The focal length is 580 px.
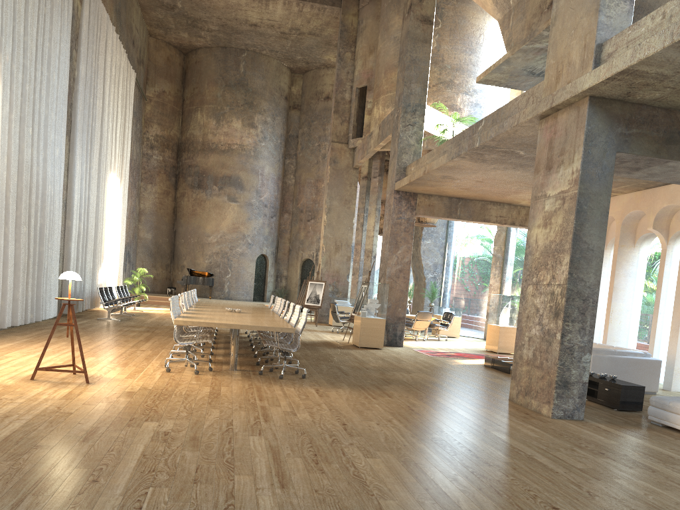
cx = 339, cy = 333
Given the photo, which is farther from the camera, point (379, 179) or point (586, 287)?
point (379, 179)

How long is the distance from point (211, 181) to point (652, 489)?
24.8 m

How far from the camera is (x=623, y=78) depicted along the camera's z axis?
245 inches

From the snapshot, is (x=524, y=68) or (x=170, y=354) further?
(x=524, y=68)

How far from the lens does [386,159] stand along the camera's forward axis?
72.8ft

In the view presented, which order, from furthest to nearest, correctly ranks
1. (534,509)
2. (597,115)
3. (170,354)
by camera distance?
(170,354) → (597,115) → (534,509)

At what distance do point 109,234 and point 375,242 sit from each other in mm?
9008

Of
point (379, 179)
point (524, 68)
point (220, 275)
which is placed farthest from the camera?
point (220, 275)

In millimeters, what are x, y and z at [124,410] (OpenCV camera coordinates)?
(-2092, 746, 5666)

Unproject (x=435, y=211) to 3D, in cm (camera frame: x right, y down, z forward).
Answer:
(239, -305, 1456)

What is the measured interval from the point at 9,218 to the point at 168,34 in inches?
719

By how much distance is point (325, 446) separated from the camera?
5.02m

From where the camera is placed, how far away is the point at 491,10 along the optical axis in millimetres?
13498

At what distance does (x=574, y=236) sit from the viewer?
6962 millimetres

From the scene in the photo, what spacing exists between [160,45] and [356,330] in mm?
19350

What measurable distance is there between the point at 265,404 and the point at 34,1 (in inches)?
388

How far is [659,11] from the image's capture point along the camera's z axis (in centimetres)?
588

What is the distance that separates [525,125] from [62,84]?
10537 millimetres

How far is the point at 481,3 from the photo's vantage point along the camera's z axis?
13650mm

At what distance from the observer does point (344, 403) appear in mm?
6959

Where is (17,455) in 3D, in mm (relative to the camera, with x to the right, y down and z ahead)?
(-2271, 854, 4110)

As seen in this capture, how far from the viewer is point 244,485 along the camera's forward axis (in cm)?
390

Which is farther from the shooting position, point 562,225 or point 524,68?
point 524,68
